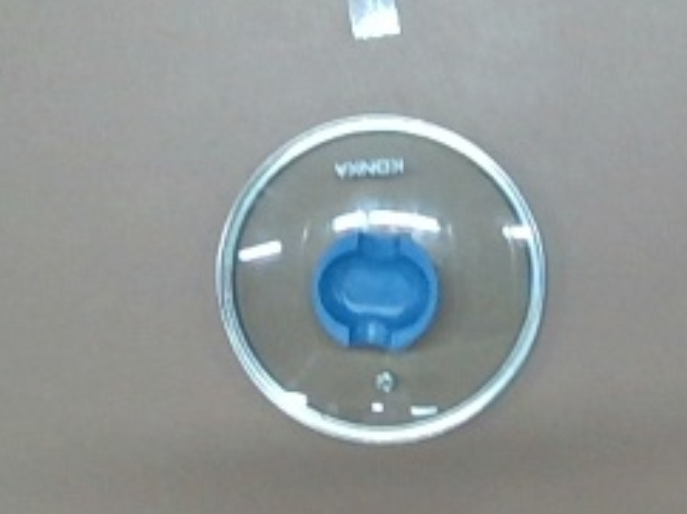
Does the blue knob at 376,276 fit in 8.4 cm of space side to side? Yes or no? Yes
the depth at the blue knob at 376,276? About 54.4 cm
